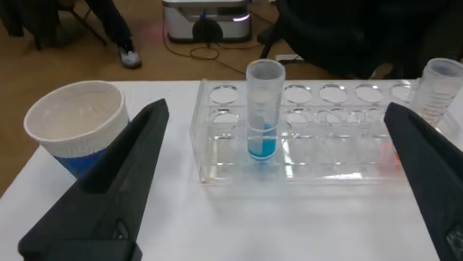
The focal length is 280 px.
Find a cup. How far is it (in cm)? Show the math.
Pixel: (77, 118)
Edge pixels: (48, 152), (109, 83)
Size in the image = √((109 − 48)² + (152 − 83)²) = 92 px
True size ≈ 7.7 cm
Distance from the camera = focal length × true size ÷ size in the image = 280 × 7.7 ÷ 92 = 23.4 cm
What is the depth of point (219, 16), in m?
1.816
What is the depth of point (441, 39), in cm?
82.7
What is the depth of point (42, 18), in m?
1.711
